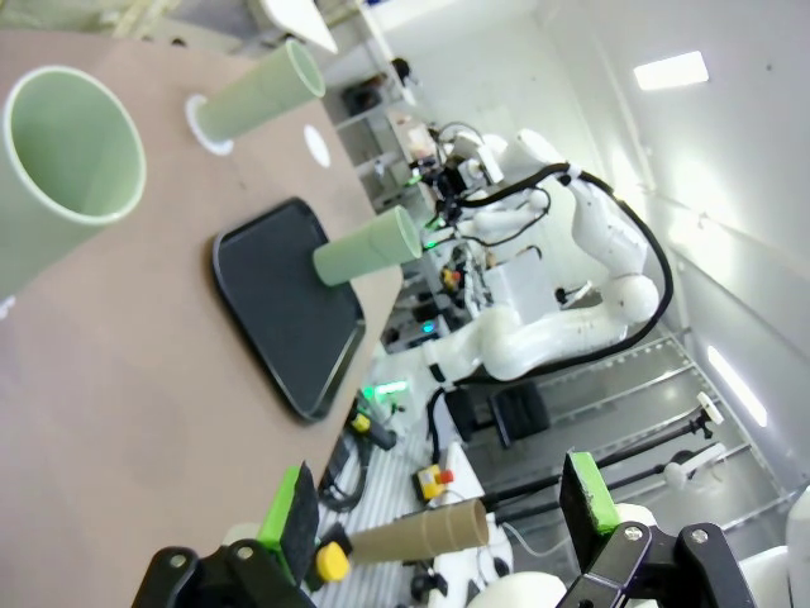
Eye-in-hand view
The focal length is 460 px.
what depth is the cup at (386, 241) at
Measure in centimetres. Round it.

Approximately 68 cm.

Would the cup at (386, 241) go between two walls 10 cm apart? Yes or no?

Yes.

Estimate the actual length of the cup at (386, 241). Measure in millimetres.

About 172 mm, I think.

